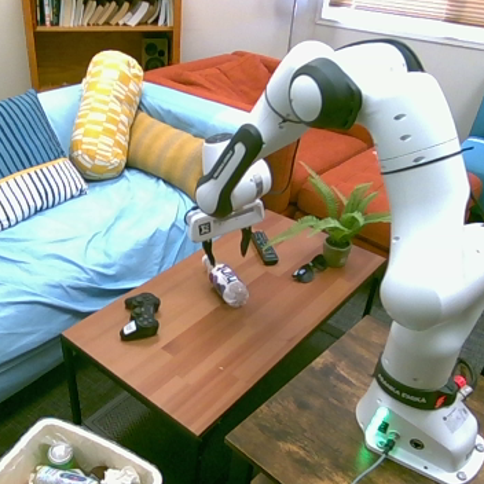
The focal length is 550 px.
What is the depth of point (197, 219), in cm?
130.2
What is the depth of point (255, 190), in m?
1.164
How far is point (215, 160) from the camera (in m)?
1.211
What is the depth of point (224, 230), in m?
1.349
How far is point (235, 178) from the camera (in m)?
1.063
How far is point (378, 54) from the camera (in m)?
0.794
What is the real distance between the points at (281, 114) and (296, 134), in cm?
4.9
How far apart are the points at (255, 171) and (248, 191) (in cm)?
4.8
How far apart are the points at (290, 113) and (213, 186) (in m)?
0.233
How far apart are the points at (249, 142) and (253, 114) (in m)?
0.052
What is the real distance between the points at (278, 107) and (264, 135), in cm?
5.8
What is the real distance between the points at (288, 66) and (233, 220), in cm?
49.0
